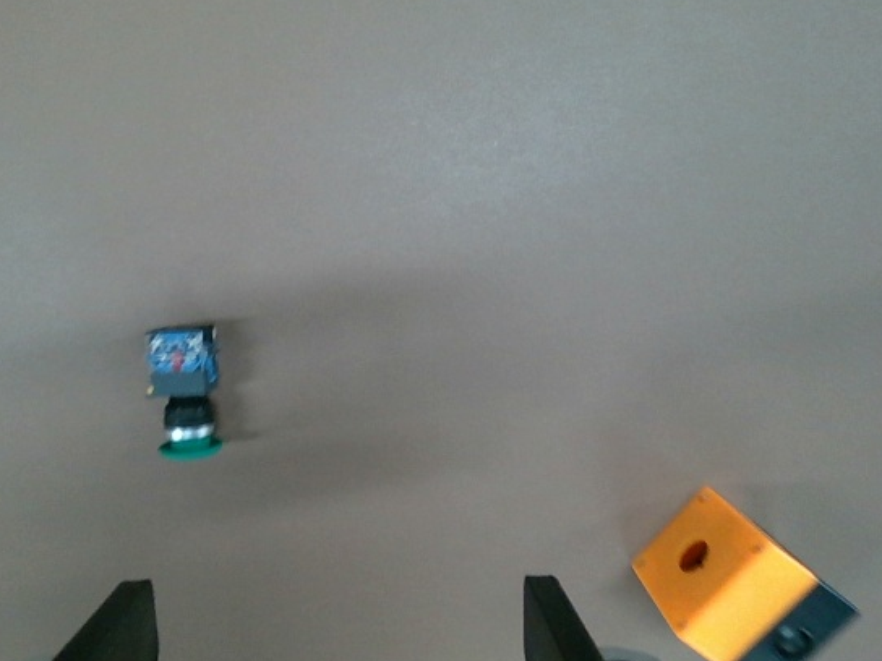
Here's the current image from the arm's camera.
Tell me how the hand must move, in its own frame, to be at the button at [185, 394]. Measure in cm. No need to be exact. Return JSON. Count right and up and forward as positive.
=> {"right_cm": -10, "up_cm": 1, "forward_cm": 21}
